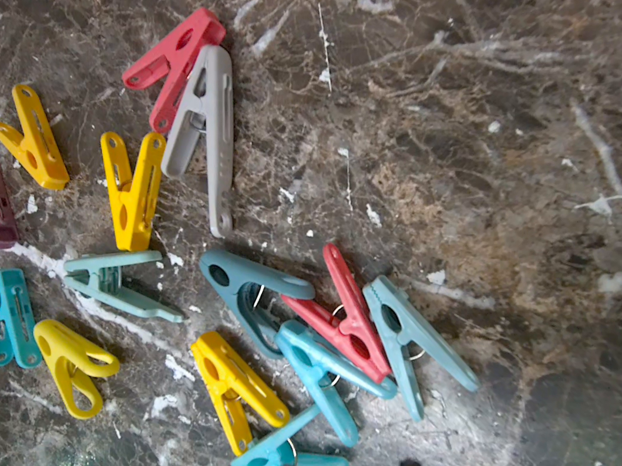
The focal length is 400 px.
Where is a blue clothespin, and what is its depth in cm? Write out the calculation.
Position in the image: (10, 309)
Opposite edges: (15, 269), (15, 358)
Apparent size = 358 - 269 = 89 px
Physical size: about 4.9 cm
Distance from the camera = focal length * physical size / apparent size = 400 * 4.9 / 89 = 22.0 cm
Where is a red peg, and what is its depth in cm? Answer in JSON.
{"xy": [351, 333], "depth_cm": 16.2}
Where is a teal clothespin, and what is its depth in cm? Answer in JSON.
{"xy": [93, 276], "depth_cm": 20.2}
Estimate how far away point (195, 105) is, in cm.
17.6
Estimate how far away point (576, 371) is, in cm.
14.8
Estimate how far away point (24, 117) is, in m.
0.21
